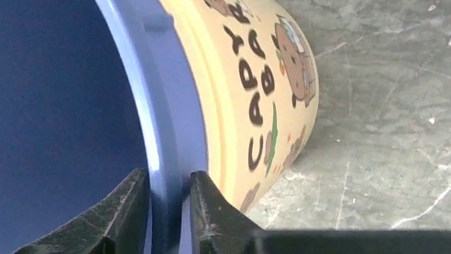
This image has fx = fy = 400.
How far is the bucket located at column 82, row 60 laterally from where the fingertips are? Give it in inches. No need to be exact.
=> 3 in to the left
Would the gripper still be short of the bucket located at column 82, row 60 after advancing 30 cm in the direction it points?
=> no
